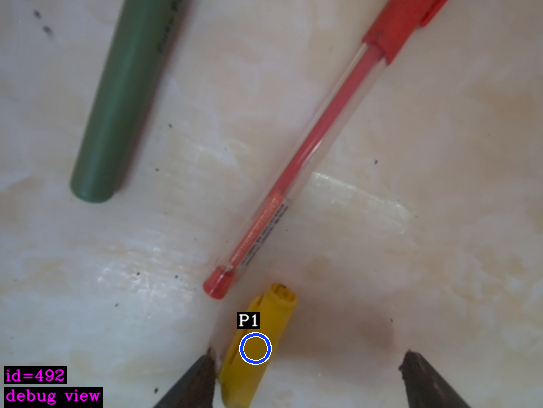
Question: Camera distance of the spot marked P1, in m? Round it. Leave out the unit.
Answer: 0.09

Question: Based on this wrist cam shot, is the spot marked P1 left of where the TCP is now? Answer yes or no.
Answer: yes

